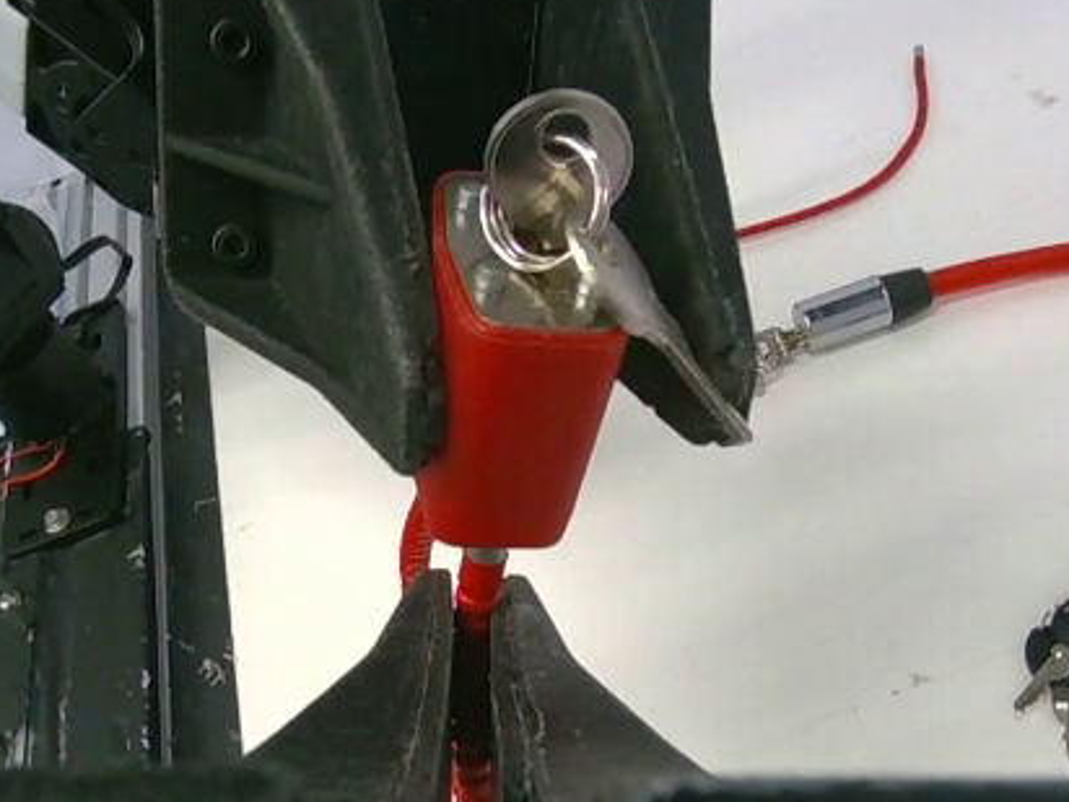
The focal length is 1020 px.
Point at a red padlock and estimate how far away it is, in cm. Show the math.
Pixel: (533, 356)
Opposite edges: (446, 359), (617, 369)
Size in pixels = sqrt((617 - 446)^2 + (369 - 359)^2) = 171 px
True size: about 1.7 cm
Distance from the camera = focal length * true size / size in pixels = 1020 * 1.7 / 171 = 10.1 cm
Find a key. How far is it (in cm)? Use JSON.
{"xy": [608, 258], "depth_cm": 9.9}
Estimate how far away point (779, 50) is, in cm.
64.7
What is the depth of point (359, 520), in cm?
50.0
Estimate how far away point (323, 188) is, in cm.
12.2
